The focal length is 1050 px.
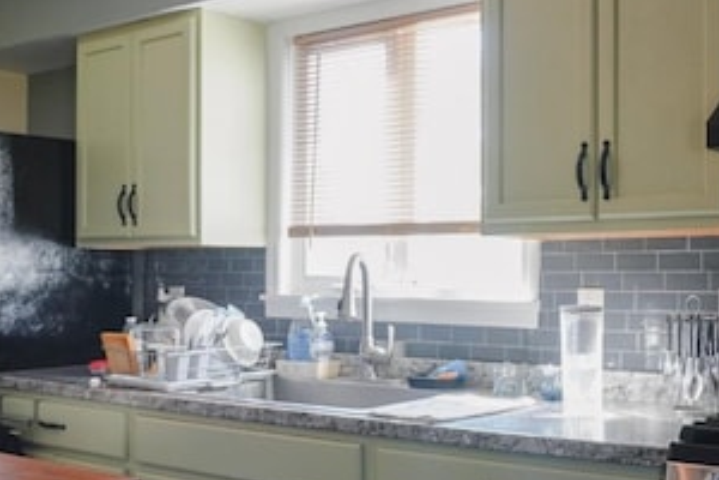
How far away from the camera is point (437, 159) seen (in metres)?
3.18

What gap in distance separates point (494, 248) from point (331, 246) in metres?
0.64

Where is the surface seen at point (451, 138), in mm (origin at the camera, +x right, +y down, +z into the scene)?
(279, -304, 3142)

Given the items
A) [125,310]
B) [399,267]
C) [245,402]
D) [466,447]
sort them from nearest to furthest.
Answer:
1. [466,447]
2. [245,402]
3. [399,267]
4. [125,310]

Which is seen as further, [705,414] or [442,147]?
[442,147]

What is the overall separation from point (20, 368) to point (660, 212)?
2307 millimetres

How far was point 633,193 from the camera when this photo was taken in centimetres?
235

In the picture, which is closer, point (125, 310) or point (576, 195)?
point (576, 195)

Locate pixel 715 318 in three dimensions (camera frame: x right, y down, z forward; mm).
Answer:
(871, 190, 2499)

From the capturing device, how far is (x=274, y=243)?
142 inches

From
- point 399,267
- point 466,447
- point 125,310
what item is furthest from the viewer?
point 125,310

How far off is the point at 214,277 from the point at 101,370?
0.58 m

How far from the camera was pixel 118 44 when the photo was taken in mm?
3647

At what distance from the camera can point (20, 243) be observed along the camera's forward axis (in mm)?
3659

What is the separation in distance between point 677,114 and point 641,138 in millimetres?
98

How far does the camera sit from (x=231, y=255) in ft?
12.4

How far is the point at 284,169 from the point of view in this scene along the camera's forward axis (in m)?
3.59

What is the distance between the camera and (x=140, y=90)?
11.7 feet

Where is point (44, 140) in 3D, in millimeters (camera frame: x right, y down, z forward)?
(-1095, -344, 3774)

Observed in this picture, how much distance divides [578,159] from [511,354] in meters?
0.72

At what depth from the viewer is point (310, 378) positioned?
325cm

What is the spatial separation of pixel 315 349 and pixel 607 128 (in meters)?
1.29
